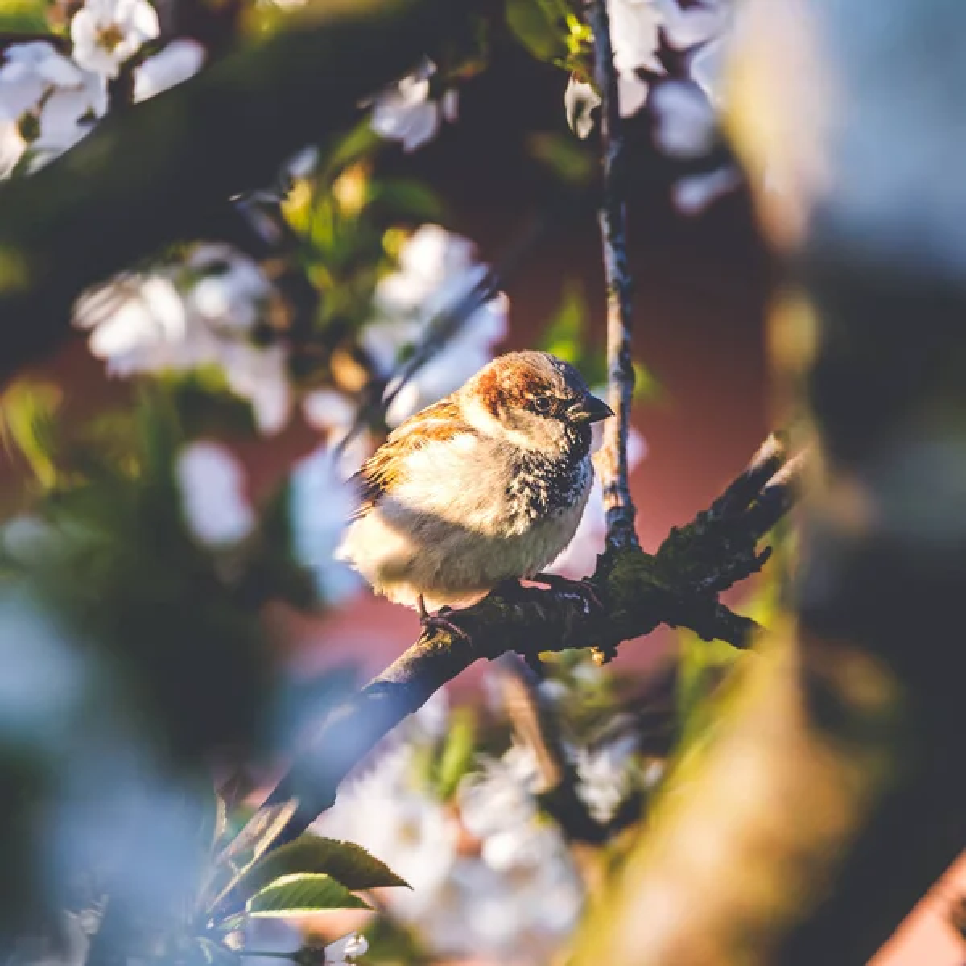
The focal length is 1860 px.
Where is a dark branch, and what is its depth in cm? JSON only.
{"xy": [541, 630], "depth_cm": 59.6}
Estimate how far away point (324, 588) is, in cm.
33.8
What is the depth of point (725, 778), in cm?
36.0
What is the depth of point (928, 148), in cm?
33.6
